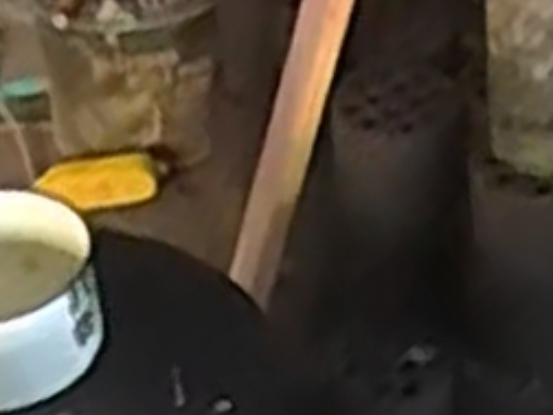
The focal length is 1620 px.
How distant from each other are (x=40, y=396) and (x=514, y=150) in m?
0.37

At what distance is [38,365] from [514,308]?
1.205 ft

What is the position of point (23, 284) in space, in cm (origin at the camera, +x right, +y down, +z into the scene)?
(-17.9, 5.4, 115.5)

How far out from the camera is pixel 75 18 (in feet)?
6.63

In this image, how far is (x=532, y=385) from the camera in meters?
1.23

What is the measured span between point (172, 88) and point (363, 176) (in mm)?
885

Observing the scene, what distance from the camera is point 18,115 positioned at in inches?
92.71

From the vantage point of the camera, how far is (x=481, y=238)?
3.984 feet

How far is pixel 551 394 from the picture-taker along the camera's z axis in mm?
1230

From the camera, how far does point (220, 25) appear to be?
6.843 feet

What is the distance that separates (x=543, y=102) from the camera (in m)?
1.12

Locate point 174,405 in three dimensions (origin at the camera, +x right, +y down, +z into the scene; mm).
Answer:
(-70, 135, 1114)

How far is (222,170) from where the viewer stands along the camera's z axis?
2.19 metres

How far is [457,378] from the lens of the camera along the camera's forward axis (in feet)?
4.12

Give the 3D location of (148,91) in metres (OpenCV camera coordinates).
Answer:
(-0.169, -0.153, 2.135)
